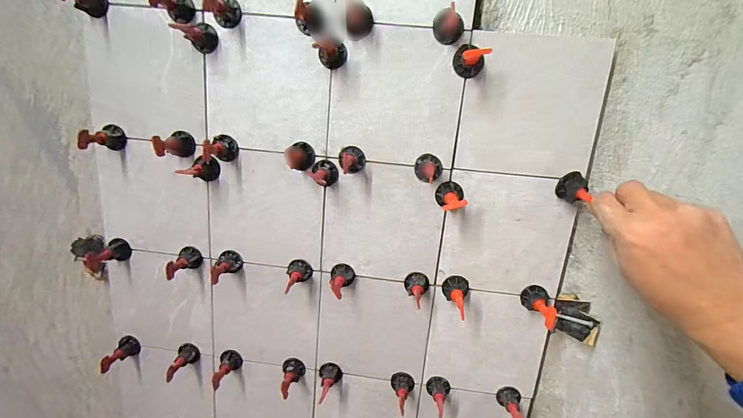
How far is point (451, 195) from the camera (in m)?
0.378
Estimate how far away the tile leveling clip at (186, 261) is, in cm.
42.9
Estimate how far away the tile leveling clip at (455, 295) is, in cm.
40.5
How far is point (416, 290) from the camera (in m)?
0.402
